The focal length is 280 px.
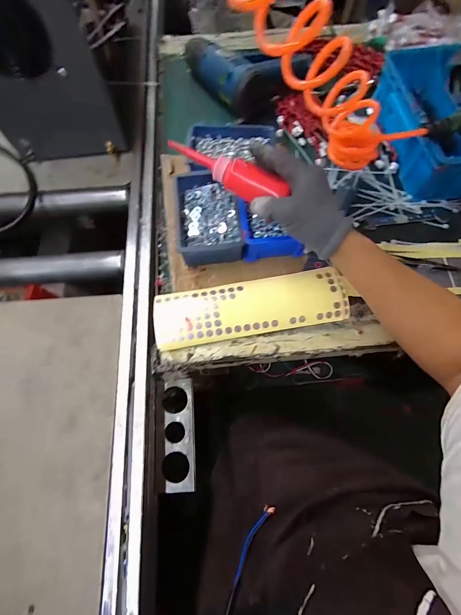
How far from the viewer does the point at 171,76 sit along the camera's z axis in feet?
2.019

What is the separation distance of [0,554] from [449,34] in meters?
1.092

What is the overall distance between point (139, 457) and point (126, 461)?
0.016 m

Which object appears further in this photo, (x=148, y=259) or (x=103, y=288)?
(x=103, y=288)

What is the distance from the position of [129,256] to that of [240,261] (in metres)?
0.184

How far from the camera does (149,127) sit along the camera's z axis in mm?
569

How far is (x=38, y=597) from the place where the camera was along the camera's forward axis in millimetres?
296

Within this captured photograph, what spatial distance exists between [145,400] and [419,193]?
1.781 ft

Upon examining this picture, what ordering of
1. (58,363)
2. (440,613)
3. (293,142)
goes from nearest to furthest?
(440,613) < (58,363) < (293,142)

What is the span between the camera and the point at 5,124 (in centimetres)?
46.8

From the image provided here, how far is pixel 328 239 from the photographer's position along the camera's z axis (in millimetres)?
310

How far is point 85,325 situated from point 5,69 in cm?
37.8

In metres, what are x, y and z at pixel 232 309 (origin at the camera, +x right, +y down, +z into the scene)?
(0.003, 0.003, 0.384)

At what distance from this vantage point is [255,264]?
1.396ft

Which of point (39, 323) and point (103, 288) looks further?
point (103, 288)

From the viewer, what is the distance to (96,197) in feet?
1.729

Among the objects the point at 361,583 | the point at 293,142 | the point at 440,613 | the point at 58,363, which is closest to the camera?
the point at 440,613

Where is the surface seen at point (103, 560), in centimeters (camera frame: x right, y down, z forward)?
(-14.1, 28.1, 30.7)

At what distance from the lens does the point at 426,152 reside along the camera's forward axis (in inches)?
16.69

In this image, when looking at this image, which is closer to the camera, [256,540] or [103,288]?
[256,540]

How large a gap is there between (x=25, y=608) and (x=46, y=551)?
0.049 metres

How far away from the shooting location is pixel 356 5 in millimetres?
1254

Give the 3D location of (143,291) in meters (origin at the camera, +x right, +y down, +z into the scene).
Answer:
(-0.135, -0.025, 0.433)
